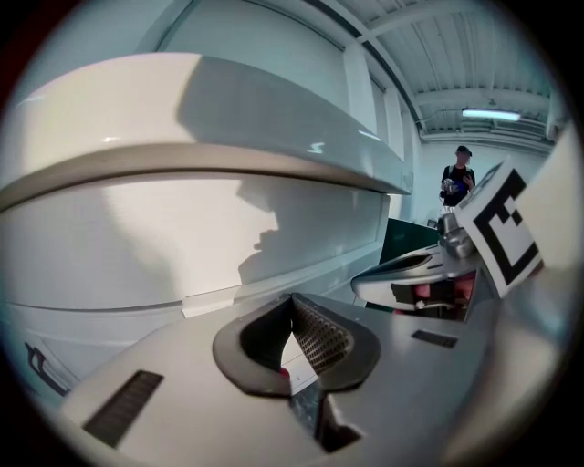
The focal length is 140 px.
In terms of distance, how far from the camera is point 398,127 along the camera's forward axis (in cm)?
130.5

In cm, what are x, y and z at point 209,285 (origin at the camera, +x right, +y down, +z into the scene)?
(-6.7, 4.5, 9.9)

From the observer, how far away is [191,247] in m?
0.09

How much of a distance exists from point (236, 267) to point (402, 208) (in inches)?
110.39

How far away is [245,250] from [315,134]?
0.10 meters

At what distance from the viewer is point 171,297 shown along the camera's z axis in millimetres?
83

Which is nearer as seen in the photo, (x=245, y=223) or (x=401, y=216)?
(x=245, y=223)

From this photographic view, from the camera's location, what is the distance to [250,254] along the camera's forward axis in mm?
111

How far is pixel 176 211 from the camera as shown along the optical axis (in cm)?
8.0

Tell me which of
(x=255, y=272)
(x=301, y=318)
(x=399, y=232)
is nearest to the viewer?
(x=301, y=318)

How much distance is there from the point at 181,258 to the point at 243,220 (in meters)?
0.06

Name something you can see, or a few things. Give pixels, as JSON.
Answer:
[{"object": "person", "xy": [455, 178]}]

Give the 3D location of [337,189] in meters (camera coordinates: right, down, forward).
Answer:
(0.050, -0.047, 0.145)

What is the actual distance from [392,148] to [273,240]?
7.254ft

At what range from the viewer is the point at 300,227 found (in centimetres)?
12.9

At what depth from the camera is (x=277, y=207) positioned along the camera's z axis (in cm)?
11.6

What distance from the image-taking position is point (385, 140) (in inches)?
55.11

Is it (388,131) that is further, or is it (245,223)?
(388,131)
